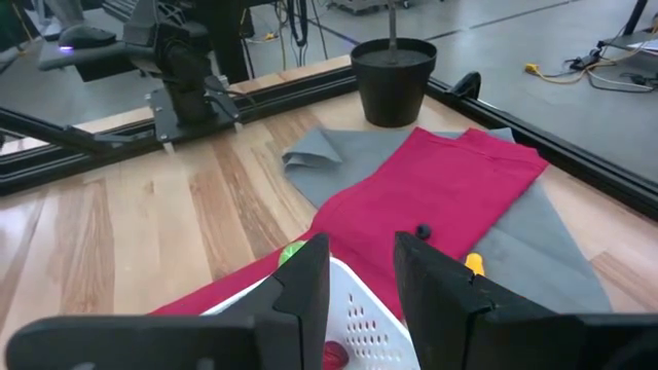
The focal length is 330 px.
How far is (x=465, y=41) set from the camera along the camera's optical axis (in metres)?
3.260

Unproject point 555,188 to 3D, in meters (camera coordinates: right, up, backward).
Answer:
(0.249, -0.002, -0.366)

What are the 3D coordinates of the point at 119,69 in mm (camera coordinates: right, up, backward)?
(-468, 262, -736)

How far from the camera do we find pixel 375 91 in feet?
1.506

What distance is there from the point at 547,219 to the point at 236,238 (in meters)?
0.306

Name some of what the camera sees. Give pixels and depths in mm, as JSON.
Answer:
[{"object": "red cloth", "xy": [432, 195], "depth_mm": 357}]

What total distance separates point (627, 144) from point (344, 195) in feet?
7.151

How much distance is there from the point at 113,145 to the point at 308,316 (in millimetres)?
519

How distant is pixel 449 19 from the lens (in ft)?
12.646

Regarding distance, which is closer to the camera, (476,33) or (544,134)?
(544,134)

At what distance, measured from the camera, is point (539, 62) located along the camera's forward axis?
2747 mm

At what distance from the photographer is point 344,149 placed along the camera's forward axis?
434 mm

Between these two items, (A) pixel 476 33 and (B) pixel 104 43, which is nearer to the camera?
(B) pixel 104 43

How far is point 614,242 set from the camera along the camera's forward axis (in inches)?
12.05

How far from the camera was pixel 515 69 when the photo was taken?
2669 millimetres

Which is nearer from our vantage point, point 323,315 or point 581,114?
point 323,315

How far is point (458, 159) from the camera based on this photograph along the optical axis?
39.8cm

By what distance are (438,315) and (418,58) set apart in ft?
1.473
